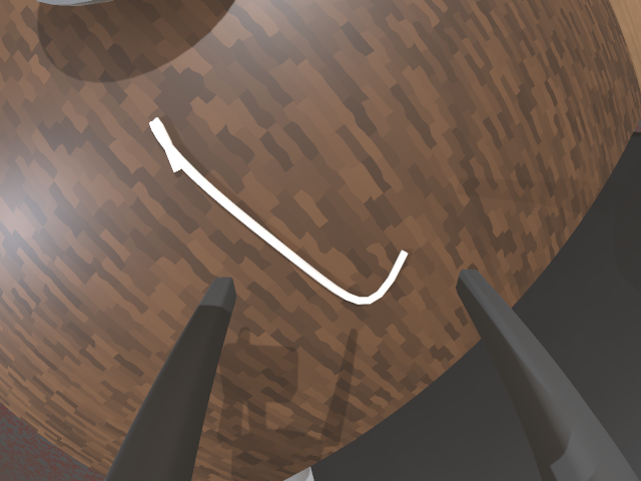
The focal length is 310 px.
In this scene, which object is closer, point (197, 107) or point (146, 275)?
point (197, 107)

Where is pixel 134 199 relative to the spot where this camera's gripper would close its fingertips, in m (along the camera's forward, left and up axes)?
(0.074, 0.128, 0.040)

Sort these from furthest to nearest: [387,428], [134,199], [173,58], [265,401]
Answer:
[387,428]
[265,401]
[134,199]
[173,58]

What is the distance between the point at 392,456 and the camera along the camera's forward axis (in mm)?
290

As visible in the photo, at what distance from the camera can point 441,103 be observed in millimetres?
194

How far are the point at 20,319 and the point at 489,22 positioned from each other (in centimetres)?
46.8

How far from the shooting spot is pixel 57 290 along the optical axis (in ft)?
0.56

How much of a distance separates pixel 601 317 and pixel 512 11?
1.049 feet

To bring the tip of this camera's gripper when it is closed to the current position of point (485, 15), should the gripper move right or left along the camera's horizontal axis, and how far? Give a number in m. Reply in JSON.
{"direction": "right", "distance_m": 0.125}

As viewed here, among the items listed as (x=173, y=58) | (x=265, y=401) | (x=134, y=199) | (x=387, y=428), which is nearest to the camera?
(x=173, y=58)

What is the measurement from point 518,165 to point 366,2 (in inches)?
7.19

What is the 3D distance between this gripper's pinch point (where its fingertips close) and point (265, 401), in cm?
20.0

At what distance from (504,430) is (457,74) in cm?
32.8

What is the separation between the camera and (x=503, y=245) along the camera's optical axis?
0.806ft

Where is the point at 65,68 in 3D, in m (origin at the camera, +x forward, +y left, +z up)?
(0.130, 0.169, 0.114)

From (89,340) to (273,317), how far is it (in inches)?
6.14

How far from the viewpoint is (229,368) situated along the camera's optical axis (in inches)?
8.72

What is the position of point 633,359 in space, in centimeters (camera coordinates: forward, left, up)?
(16.9, -30.4, -11.5)

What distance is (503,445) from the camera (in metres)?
0.22

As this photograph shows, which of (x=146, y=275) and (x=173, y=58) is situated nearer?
(x=173, y=58)

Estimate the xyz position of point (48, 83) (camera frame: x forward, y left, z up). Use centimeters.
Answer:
(12.9, 18.3, 10.6)

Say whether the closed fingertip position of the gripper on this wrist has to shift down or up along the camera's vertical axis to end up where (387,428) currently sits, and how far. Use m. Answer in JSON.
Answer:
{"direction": "down", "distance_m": 0.219}

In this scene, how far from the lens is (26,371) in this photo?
18.0 centimetres

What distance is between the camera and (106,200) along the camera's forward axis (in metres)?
0.17

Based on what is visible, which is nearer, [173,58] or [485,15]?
[173,58]

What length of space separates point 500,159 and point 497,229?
61 millimetres

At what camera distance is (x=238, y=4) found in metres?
0.15
